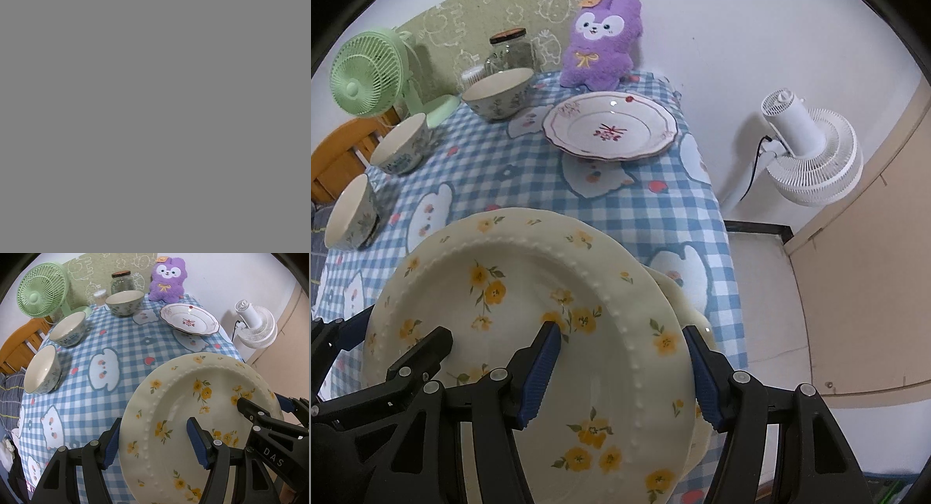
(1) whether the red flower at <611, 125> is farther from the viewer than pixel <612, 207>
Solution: yes
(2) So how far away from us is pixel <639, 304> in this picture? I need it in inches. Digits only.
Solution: 4.1
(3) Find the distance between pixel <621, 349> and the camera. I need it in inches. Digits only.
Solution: 3.8
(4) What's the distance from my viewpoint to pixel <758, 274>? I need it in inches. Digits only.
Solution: 41.1
